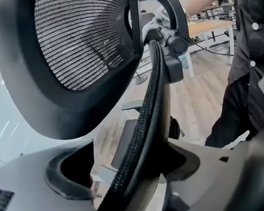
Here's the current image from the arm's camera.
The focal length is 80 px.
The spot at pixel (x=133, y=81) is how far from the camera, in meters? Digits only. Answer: 2.31
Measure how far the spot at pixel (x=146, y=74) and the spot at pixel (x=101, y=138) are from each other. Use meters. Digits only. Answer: 1.96
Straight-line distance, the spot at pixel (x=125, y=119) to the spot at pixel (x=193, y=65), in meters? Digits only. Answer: 1.75
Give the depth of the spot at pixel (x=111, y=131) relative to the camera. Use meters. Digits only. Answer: 1.56
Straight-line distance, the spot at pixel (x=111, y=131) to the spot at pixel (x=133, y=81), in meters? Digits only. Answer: 1.53
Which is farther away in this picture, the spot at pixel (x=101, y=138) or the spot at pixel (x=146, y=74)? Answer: spot at pixel (x=146, y=74)
